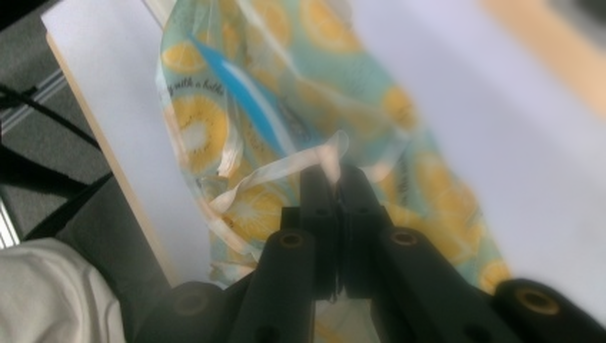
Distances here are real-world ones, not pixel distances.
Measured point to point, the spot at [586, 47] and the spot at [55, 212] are 94.7 centimeters apart.
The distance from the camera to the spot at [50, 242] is 52.2 centimeters.
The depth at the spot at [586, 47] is 36.9 centimeters.
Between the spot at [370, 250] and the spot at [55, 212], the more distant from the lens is the spot at [55, 212].
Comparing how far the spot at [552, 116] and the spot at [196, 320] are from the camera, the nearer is the spot at [196, 320].
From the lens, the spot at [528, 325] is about 5.0 centimeters away.
